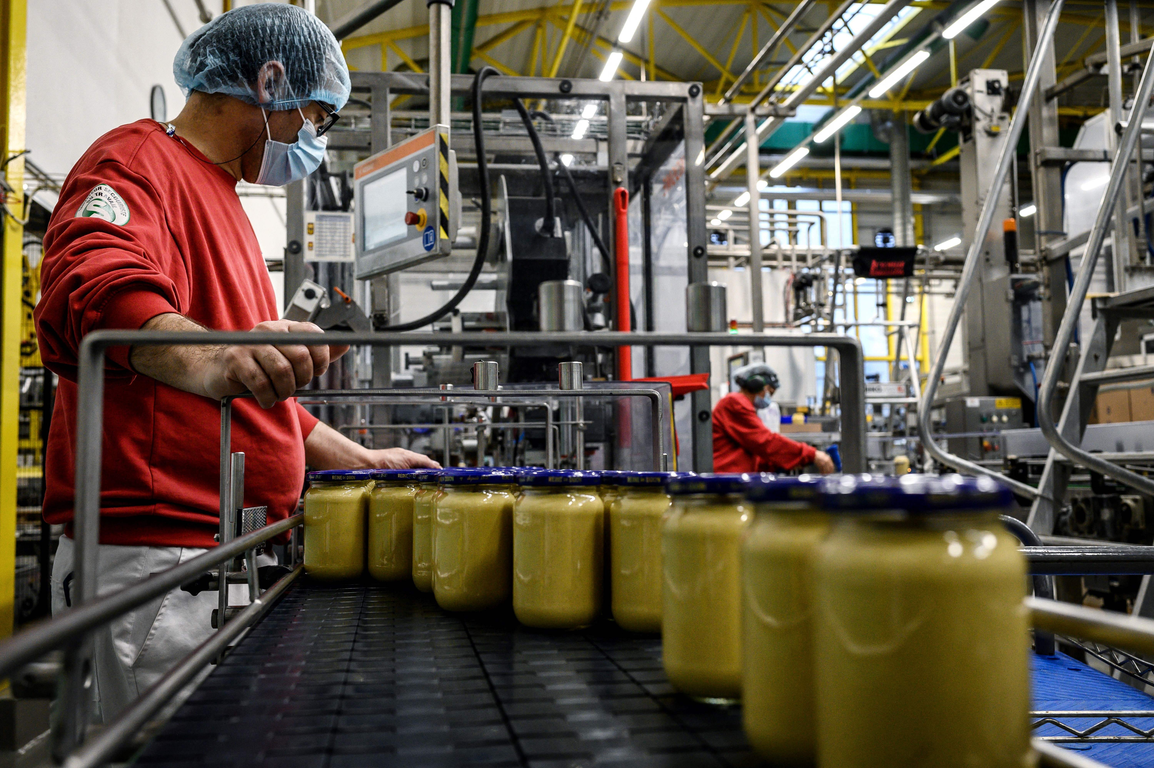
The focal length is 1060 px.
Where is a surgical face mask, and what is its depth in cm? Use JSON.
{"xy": [291, 155], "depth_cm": 163.4}
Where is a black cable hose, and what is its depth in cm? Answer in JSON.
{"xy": [484, 215], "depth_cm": 274.1}
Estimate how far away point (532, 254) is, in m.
3.07
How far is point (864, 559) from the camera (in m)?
0.60
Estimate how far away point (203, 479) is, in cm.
134.4
